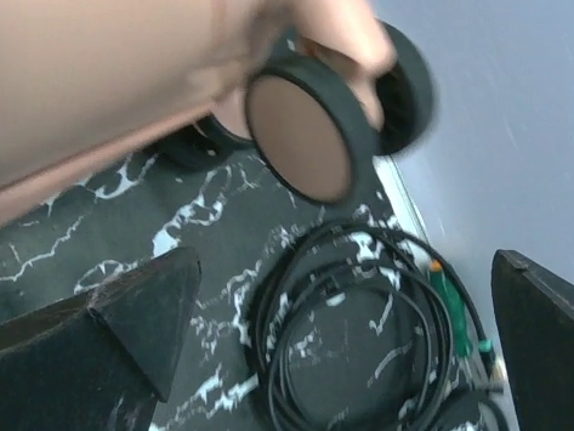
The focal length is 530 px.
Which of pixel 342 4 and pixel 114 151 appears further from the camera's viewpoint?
pixel 114 151

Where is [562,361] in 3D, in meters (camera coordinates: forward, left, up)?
(0.091, -0.050, -0.027)

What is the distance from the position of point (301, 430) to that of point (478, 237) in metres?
0.199

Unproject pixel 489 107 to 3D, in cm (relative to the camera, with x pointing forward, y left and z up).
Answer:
(34.9, -14.2, 7.6)

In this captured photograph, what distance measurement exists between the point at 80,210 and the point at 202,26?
203 mm

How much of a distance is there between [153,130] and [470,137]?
0.258 metres

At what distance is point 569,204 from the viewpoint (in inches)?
13.14

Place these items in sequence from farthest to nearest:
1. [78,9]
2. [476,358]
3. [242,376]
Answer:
1. [476,358]
2. [242,376]
3. [78,9]

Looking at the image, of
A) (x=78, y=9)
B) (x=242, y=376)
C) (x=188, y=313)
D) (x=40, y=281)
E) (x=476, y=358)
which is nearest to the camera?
(x=78, y=9)

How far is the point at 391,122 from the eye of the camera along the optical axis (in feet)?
0.606

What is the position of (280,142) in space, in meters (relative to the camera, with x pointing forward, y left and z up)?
(0.185, 0.001, 0.025)

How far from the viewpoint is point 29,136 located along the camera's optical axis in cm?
13.6

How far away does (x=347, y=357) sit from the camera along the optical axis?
1.263ft

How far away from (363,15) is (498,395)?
403 millimetres

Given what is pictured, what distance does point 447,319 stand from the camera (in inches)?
16.07

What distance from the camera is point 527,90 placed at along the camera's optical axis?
322mm

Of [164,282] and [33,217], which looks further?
[33,217]

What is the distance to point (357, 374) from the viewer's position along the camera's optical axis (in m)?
0.388

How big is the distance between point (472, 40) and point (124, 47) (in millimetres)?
276

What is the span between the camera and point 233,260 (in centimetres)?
35.0

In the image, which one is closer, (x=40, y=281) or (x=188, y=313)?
(x=188, y=313)

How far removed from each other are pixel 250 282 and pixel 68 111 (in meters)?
0.231

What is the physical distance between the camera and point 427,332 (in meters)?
0.400
